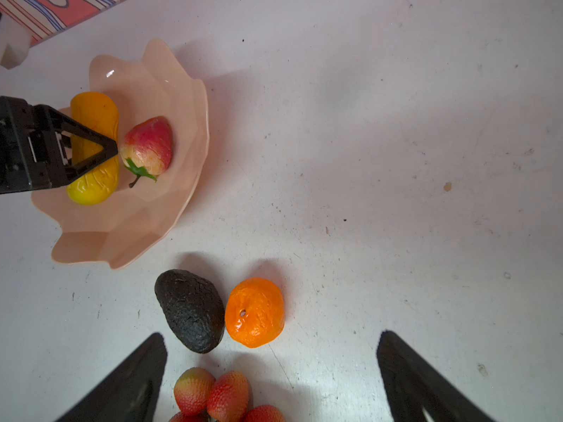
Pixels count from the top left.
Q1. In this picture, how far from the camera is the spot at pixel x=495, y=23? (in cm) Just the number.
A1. 23.1

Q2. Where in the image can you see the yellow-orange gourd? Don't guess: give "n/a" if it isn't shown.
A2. x=94, y=183

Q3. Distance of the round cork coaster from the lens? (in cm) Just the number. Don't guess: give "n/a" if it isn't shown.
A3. n/a

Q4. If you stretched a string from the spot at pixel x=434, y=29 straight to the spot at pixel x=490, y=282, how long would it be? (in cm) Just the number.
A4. 23.2

